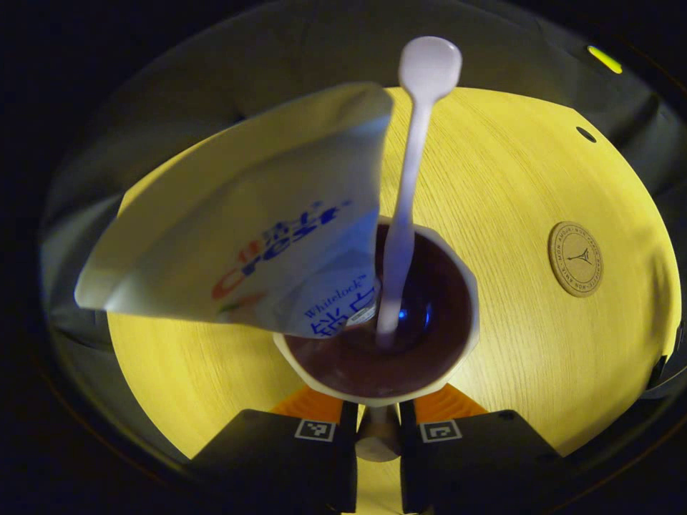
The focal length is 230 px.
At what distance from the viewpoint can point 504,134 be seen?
0.702 ft

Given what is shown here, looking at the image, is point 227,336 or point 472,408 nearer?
point 472,408

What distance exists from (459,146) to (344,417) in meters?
0.296

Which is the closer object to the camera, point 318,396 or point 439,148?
point 318,396

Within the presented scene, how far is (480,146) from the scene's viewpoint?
8.37 inches

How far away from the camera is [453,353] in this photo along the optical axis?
73 millimetres

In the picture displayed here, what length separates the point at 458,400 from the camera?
0.069m

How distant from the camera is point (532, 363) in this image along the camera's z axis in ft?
0.435

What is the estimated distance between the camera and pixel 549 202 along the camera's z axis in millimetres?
177

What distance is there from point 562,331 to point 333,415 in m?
0.225

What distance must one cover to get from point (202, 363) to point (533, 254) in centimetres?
35.7

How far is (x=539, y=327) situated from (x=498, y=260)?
0.278ft

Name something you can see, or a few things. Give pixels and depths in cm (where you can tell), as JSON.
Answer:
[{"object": "cup", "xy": [449, 320]}, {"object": "desktop", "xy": [532, 343], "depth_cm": 13.9}, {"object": "toothpaste", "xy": [247, 236]}, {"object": "toothbrush", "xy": [411, 179]}, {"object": "round coaster", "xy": [575, 258], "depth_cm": 15.1}]

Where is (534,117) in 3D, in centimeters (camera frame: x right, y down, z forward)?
(31.9, -29.4, 22.0)

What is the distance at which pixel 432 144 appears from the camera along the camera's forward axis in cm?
22.1

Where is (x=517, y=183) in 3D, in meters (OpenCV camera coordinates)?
(0.191, -0.099, 0.190)

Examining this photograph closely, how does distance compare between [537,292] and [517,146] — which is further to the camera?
[517,146]

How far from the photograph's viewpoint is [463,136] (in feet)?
0.722
